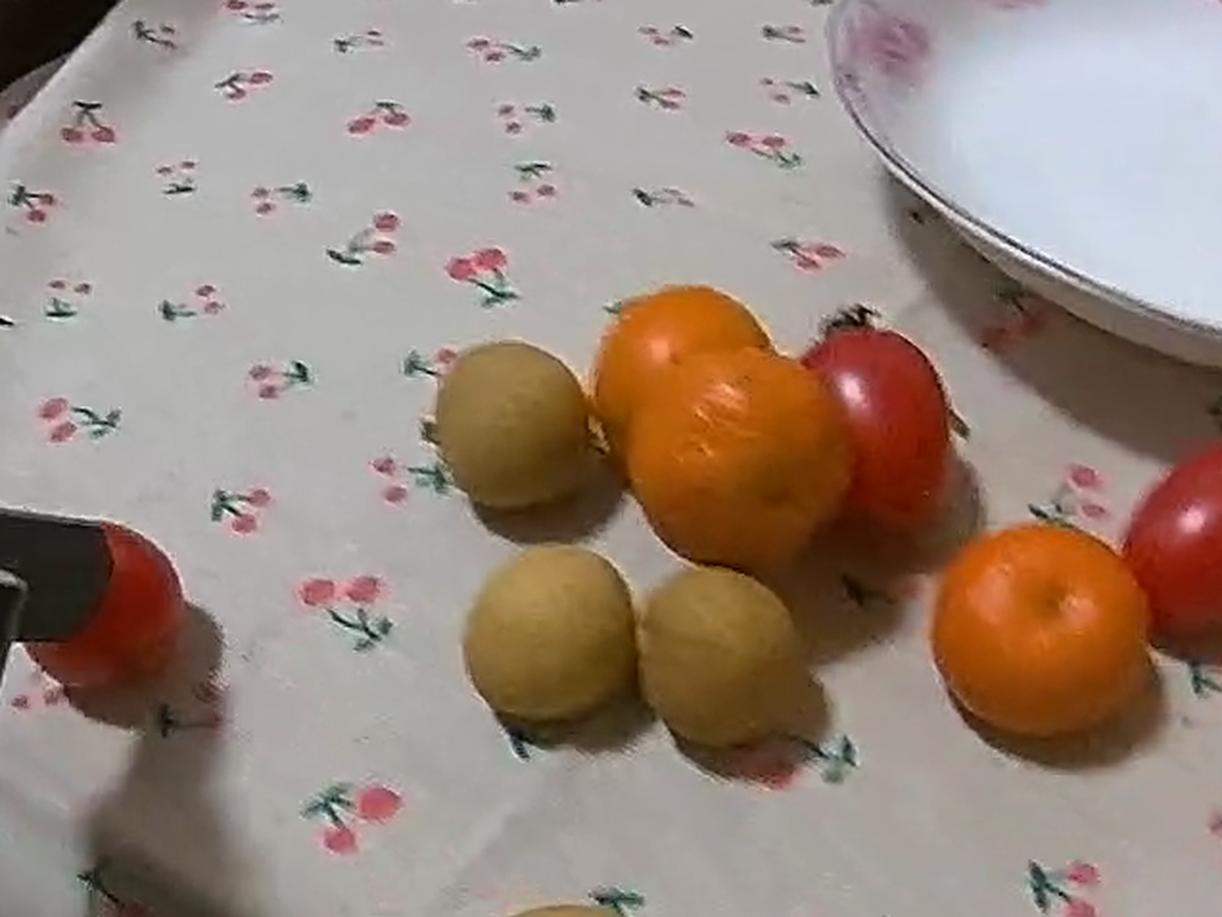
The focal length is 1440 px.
(1) Edge to edge, how wide is the mandarin at (737, 440)?
(1) 6 cm (2) 3 cm (3) 11 cm
Solution: (2) 3 cm
(2) Which sits closer to the camera, the white plate at (1217, 137) or the mandarin at (737, 440), in this frame?
(1) the mandarin (2) the white plate
Solution: (1) the mandarin
(3) If you stretched a string from the mandarin at (737, 440) straight to the white plate at (1217, 137), how long would it be?
(1) 12 cm (2) 19 cm (3) 30 cm
Solution: (2) 19 cm
